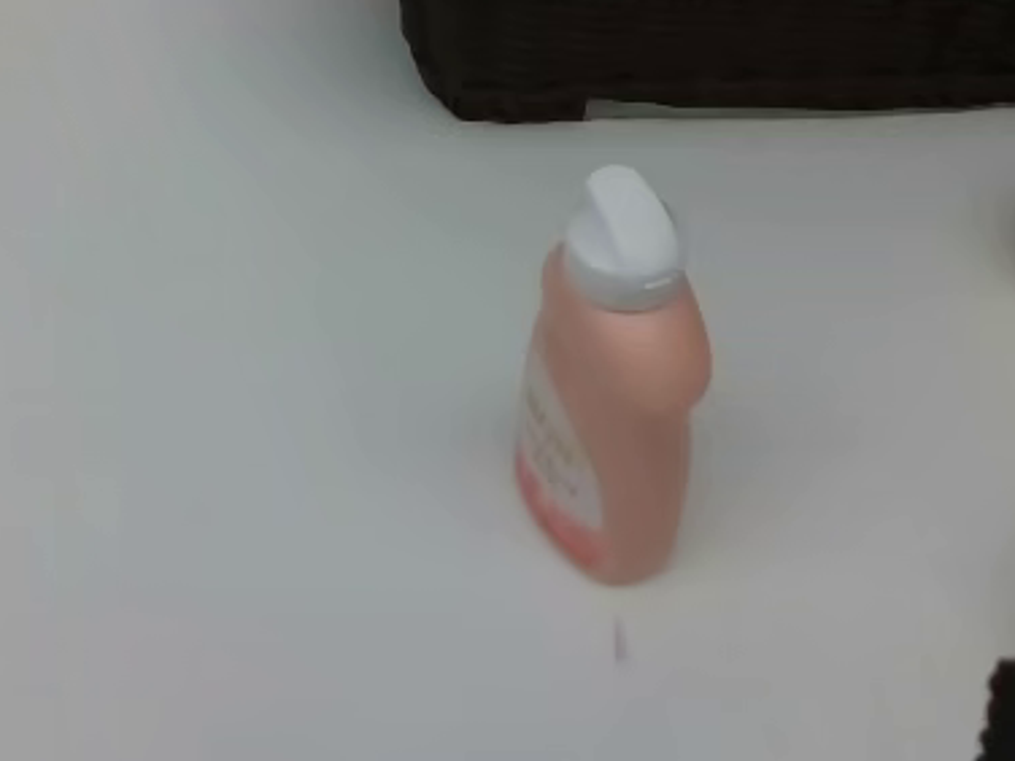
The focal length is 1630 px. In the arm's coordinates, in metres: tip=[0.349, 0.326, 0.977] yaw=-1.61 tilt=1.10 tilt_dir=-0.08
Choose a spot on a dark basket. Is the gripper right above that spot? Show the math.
Dark basket: at (754, 17)
Going straight down, the gripper lands: below the image
Gap right in the image: about 0.128 m
Gap up in the image: about 0.336 m
Image right, in the arm's axes = (cos(yaw), sin(yaw)) = (cos(-1.61), sin(-1.61)) = (-0.039, -0.999)
Image up, in the arm's axes = (-sin(yaw), cos(yaw)) = (0.999, -0.039)
Move = gap right * image right + gap up * image up = 0.128 * (-0.039, -0.999) + 0.336 * (0.999, -0.039) = (0.331, -0.141) m
New position = tip + move = (0.349, 0.326) + (0.331, -0.141) = (0.680, 0.185) m
Distance to move = sqrt(0.331^2 + (-0.141)^2) = 0.360 m
Lined up (within 0.02 m)? 0.360 >= 0.02, so no
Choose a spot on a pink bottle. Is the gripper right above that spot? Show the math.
Pink bottle: at (614, 395)
Going straight down, the gripper lands: below the image
Gap right in the image: about 0.063 m
Gap up in the image: about 0.166 m
Image right, in the arm's axes = (cos(yaw), sin(yaw)) = (cos(-1.61), sin(-1.61)) = (-0.039, -0.999)
Image up, in the arm's axes = (-sin(yaw), cos(yaw)) = (0.999, -0.039)
Move = gap right * image right + gap up * image up = 0.063 * (-0.039, -0.999) + 0.166 * (0.999, -0.039) = (0.163, -0.069) m
New position = tip + move = (0.349, 0.326) + (0.163, -0.069) = (0.512, 0.257) m
Distance to move = sqrt(0.163^2 + (-0.069)^2) = 0.177 m
Lined up (within 0.02 m)? 0.177 >= 0.02, so no
